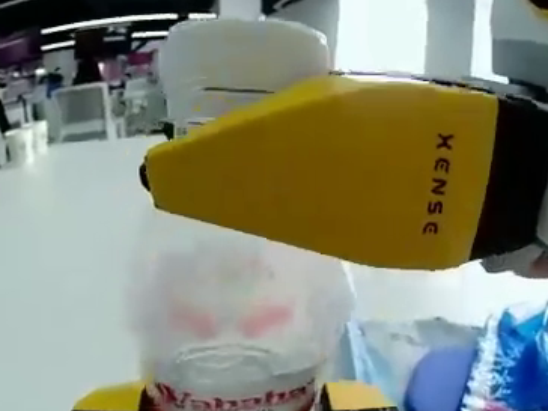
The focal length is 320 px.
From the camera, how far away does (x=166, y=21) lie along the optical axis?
15.679 feet

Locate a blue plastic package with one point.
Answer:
[496,381]

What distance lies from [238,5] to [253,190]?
5.80 m

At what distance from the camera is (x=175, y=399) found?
6.4cm

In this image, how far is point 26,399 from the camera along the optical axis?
121 millimetres

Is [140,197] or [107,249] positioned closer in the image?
[107,249]

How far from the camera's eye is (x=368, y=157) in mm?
49

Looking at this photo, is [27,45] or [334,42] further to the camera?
[334,42]

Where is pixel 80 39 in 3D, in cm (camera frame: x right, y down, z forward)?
(-178.6, -171.9, 241.5)

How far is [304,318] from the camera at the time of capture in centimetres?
6.5

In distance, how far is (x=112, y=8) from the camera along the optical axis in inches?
166.50

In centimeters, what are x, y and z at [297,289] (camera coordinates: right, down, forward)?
(0.5, 1.7, 6.3)

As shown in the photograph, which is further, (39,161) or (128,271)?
(39,161)

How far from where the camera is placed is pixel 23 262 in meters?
0.25

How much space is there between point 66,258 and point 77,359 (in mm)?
138

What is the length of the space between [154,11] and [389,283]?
5929 mm

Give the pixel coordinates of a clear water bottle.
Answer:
(229,357)

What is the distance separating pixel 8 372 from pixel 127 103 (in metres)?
3.05

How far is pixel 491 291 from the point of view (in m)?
0.29
